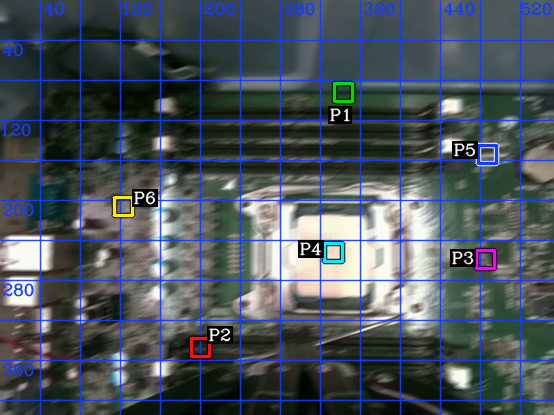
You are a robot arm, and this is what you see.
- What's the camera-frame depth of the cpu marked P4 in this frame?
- 18.0 cm.
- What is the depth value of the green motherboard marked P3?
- 18.6 cm.
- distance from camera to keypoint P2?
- 18.4 cm.
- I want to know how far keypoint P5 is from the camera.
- 18.9 cm.
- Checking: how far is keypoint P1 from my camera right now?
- 19.4 cm.
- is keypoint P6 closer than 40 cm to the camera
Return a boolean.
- True
